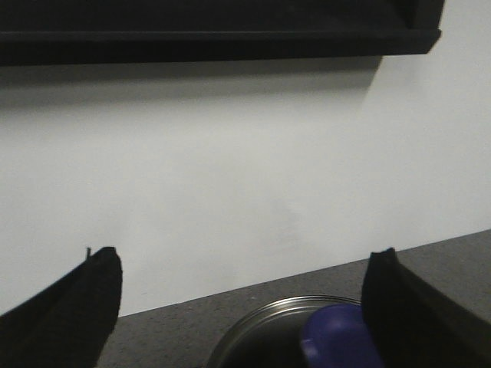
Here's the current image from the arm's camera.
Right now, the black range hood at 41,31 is 0.235m from the gripper tips.
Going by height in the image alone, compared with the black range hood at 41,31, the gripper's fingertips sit lower.
